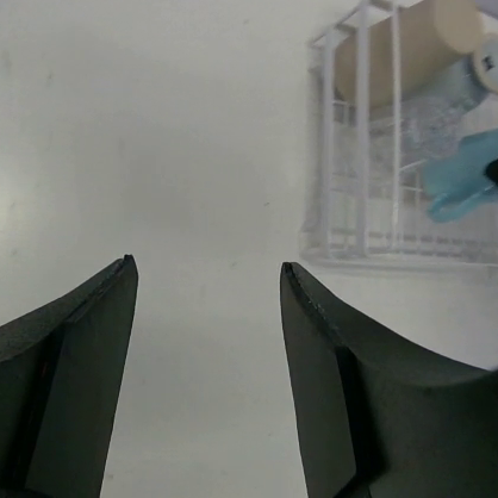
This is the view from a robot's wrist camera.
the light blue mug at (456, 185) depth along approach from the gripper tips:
11 inches
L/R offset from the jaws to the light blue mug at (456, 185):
Right: 10 inches
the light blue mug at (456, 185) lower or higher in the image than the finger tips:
Higher
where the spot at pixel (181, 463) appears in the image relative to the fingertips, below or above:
Below
